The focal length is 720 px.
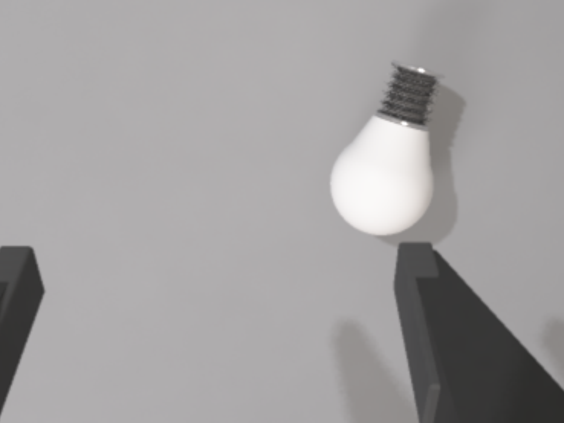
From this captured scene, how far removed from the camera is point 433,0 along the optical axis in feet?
0.725

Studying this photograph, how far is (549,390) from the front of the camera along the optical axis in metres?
0.090

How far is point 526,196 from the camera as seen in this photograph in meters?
0.239

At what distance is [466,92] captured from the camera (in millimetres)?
229

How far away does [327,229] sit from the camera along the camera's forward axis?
0.238 meters

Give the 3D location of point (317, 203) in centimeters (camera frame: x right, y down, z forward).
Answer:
(1.1, -0.2, 23.5)

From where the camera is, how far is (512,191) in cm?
23.8

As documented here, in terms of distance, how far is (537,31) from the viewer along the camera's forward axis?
0.738 ft

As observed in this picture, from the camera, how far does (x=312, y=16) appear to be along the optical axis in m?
0.220

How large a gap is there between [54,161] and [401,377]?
0.137m

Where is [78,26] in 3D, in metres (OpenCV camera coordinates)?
(-0.061, -0.056, 0.217)

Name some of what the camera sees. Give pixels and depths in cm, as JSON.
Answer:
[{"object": "bulb", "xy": [390, 159], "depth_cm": 20.5}]
